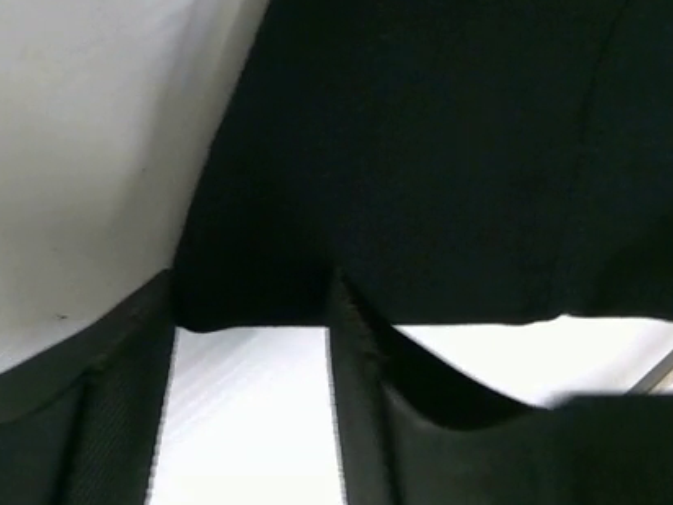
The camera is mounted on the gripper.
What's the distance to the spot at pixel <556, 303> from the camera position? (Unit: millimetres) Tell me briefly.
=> Somewhere near 219 mm.
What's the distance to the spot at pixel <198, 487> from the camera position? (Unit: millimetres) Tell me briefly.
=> Somewhere near 196 mm.
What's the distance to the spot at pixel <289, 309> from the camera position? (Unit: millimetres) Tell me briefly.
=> Somewhere near 164 mm.
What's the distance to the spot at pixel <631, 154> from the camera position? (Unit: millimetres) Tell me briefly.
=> Somewhere near 202 mm.
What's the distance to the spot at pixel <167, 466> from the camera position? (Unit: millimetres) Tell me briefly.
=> Somewhere near 182 mm.
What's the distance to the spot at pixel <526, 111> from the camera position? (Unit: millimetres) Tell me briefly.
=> Somewhere near 171 mm.
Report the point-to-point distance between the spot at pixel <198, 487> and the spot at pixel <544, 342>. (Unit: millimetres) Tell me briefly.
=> Best guess: 157 mm.
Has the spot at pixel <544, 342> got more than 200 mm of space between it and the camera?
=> Yes.
